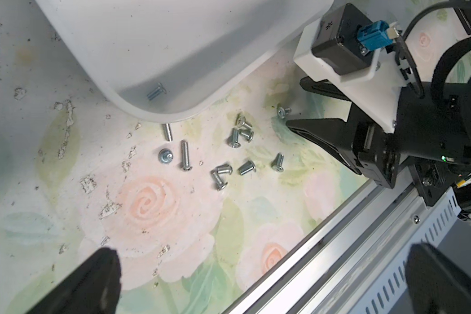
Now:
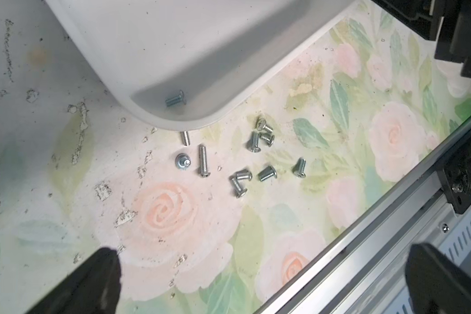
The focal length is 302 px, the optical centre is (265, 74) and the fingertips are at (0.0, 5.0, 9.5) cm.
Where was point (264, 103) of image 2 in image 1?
[244, 101]
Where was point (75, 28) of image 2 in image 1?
[63, 28]
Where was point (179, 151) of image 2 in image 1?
[162, 146]
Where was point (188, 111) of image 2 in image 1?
[170, 107]
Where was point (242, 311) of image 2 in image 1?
[223, 300]
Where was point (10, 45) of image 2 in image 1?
out of view
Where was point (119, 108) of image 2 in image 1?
[104, 105]
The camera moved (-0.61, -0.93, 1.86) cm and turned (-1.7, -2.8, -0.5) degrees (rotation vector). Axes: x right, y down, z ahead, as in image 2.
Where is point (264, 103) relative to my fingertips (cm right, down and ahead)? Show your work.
Match in image 1: (244, 101)
Lens distortion: small
Without the rotation = (244, 101) rotated by (1.7, 2.8, 0.5) degrees = (259, 92)
Shift in y = 92 − 103 = -11 px
Pixels from centre = 92 − 74 = 18 px
Depth = (focal length × move down − pixels from centre × move ahead) / shift = (302 × (-0.93) − 18 × 1.86) / (-11) = (-280.86 − 33.48) / (-11) = -314.34 / (-11) = 28.6 cm
Right of the camera ≈ -0.1 cm
Down from the camera ≈ 2.5 cm
From the fingertips = (right, down, depth) − fingertips = (-0.1, 2.5, 28.6) − (0.0, 5.0, 9.5) = (-0.1, -2.5, 19.1) cm
Between the fingers? no
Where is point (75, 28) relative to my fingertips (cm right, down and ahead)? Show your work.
Match in image 1: (63, 28)
Lens distortion: small
Without the rotation = (63, 28) rotated by (1.7, 2.8, 0.5) degrees = (83, 19)
Shift in y = 19 − 28 = -9 px, too small to triangulate
Depth by eye ≈ 16.7 cm
Right of the camera = (x − centre x) × depth / focal length = (75 − 265) × 16.7 / 302 = -10.5 cm
Down from the camera = (y − centre y) × depth / focal length = (28 − 74) × 16.7 / 302 = -2.5 cm
From the fingertips = (right, down, depth) − fingertips = (-10.5, -2.5, 16.7) − (0.0, 5.0, 9.5) = (-10.5, -7.5, 7.2) cm
Between the fingers? no
